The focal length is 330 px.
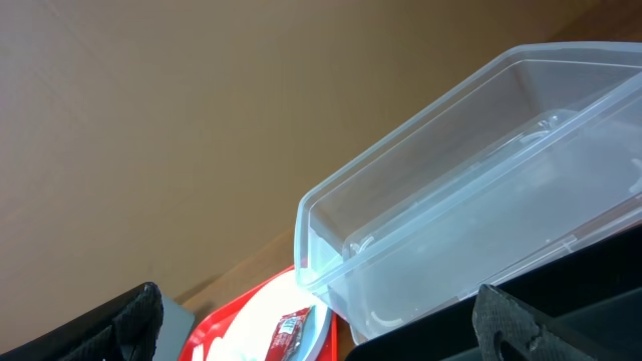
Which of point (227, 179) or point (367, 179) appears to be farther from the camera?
point (227, 179)

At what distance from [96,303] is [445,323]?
2.527 ft

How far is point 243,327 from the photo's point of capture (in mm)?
458

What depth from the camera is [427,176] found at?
41.9cm

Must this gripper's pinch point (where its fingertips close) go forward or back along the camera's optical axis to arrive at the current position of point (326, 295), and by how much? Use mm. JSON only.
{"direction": "forward", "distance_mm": 175}

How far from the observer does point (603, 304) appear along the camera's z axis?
0.695 feet

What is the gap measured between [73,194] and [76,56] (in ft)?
0.835

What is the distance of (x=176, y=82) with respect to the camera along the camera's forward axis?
539 millimetres

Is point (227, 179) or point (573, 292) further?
point (227, 179)

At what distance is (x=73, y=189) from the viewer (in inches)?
23.85

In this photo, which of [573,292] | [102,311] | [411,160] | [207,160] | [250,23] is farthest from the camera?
[207,160]

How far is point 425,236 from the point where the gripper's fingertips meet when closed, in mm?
170

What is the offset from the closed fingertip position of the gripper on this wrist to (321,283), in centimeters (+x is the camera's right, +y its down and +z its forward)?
(0.3, 4.9, 16.7)

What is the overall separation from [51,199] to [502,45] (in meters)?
0.857

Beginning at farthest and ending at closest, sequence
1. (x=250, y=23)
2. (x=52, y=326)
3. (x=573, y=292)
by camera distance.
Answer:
(x=52, y=326), (x=250, y=23), (x=573, y=292)

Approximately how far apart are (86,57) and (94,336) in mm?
602

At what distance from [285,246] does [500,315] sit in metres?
0.535

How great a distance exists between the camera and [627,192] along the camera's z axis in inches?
9.30

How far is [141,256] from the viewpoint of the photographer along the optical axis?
669 millimetres

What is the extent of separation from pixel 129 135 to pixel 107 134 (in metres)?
0.038

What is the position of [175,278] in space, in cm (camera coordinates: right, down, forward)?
(-30.6, 21.2, 69.4)

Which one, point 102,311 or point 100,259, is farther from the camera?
point 100,259

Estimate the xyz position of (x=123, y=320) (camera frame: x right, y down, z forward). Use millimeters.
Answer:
(-46, 33, 76)

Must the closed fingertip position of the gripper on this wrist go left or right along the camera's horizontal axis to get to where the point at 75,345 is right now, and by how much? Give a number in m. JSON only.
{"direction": "left", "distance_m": 0.045}

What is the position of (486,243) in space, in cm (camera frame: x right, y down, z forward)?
(13.0, 4.9, 25.0)

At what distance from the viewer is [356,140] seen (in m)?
0.591

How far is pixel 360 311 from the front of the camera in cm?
28.5
